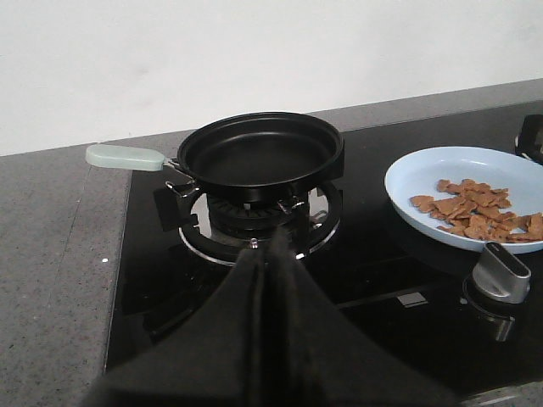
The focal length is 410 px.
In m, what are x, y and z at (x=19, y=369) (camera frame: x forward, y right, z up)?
(0.320, -0.194, -0.141)

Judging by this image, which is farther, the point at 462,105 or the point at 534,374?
the point at 462,105

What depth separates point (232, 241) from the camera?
0.407 metres

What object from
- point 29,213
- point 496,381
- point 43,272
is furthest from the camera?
point 29,213

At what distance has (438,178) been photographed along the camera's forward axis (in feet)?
1.613

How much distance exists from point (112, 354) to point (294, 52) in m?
0.503

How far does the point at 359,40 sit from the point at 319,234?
1.293ft

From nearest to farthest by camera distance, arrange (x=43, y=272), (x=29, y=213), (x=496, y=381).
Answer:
(x=496, y=381)
(x=43, y=272)
(x=29, y=213)

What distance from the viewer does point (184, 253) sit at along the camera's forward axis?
416mm

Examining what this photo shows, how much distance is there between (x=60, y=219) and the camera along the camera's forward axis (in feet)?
1.603

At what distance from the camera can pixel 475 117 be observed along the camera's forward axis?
0.647 metres

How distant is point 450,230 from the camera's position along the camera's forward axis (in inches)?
15.99

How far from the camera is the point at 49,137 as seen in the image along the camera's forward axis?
645 millimetres

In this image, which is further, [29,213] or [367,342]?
[29,213]

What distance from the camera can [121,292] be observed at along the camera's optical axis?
14.81 inches

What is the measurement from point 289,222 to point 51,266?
0.793 ft

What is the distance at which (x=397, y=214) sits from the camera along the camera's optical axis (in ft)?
1.467

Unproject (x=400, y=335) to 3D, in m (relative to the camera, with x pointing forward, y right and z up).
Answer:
(0.319, 0.097, -0.115)

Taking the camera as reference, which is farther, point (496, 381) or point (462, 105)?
point (462, 105)

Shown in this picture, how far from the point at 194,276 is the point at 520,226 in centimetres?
31.4

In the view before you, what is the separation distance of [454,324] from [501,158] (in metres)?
0.257

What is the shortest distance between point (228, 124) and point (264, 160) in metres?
0.066

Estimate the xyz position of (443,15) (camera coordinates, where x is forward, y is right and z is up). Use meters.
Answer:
(0.680, 0.277, 0.274)
